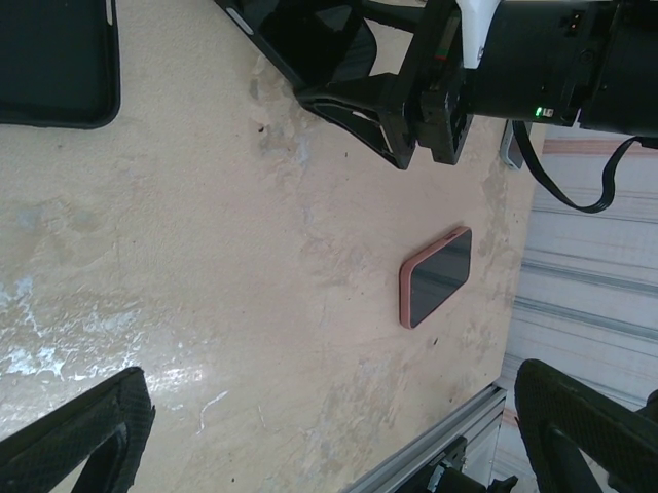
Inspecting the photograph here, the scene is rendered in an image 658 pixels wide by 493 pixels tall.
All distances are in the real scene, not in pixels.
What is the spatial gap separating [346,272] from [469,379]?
385 millimetres

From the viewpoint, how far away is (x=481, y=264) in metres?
0.56

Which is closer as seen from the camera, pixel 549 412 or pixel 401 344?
pixel 549 412

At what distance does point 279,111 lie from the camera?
0.25m

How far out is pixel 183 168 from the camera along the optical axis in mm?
208

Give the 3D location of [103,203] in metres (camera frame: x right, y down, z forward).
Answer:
(-0.101, -0.018, 0.182)

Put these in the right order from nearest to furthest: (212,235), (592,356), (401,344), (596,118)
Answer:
1. (596,118)
2. (212,235)
3. (401,344)
4. (592,356)

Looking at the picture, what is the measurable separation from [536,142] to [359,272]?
18.92 inches

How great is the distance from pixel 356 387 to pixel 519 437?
58.2 cm

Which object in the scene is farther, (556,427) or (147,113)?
(147,113)

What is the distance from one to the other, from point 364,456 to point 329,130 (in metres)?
0.32

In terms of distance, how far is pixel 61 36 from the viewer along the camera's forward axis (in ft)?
0.52

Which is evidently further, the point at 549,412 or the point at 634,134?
the point at 634,134

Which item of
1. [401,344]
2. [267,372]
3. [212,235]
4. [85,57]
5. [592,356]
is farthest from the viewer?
[592,356]

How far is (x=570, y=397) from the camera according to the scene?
0.240 ft

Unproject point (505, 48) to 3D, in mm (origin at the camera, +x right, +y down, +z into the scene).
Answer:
(86, -93, 188)

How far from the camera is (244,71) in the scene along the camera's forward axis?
0.737ft

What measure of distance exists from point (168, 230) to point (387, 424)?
1.091 feet

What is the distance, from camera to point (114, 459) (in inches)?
3.20

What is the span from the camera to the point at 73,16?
159 mm

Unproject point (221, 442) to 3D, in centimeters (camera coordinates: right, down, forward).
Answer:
(-6.7, 12.9, 25.9)

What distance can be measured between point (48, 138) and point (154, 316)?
3.83 inches

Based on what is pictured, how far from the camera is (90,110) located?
16.9 centimetres
